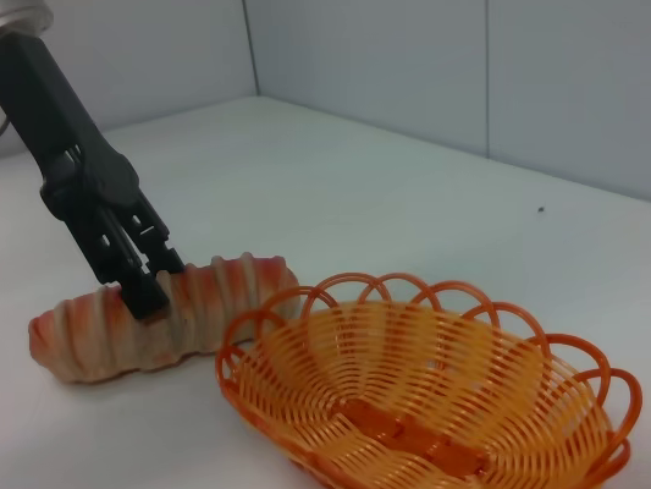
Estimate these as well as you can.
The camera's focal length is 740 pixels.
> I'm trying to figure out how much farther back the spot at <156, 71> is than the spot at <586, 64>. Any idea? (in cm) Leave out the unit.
38.4
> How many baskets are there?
There is one basket.
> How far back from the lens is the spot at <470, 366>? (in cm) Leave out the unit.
32.9
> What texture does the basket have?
Woven, with looped edges
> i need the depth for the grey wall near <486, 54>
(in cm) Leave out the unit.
60.4
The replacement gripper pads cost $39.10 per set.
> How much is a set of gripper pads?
A set of gripper pads costs $39.10.
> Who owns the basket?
I can't tell who owns it from the photo.
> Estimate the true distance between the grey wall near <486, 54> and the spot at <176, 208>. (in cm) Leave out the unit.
28.5
